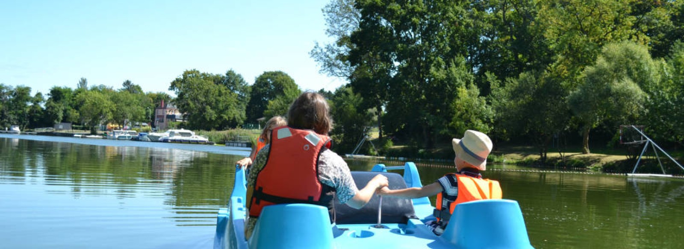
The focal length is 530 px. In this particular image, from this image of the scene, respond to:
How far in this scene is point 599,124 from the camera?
35.5 meters

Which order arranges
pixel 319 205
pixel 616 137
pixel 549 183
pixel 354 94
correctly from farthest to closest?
pixel 354 94 > pixel 616 137 > pixel 549 183 > pixel 319 205

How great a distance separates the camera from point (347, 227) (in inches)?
185

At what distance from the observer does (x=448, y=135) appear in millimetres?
45500

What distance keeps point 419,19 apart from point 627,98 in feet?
56.7

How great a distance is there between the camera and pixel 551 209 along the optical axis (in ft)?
36.1

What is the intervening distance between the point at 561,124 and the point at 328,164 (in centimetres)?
3315

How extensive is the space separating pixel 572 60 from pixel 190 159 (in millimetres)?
24907

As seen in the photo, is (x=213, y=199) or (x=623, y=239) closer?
(x=623, y=239)

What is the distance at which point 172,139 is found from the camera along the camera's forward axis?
226ft

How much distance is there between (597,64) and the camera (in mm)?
30016

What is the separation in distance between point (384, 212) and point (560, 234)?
14.5ft

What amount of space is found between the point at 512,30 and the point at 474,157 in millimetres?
41620

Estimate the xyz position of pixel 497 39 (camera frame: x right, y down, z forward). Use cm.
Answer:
(1312, -716, 4472)

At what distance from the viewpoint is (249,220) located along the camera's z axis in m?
3.51

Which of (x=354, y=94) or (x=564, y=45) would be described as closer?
(x=564, y=45)

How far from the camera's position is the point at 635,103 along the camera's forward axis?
2812 centimetres

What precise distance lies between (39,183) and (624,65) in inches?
1127

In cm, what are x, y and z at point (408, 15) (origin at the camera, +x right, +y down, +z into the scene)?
(513, -836, 4075)

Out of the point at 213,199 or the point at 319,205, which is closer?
the point at 319,205

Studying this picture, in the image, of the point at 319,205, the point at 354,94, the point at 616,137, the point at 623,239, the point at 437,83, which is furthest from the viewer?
the point at 354,94

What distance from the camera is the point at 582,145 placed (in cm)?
3906

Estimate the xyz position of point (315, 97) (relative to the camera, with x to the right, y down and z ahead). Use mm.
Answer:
(-167, -169, 3326)
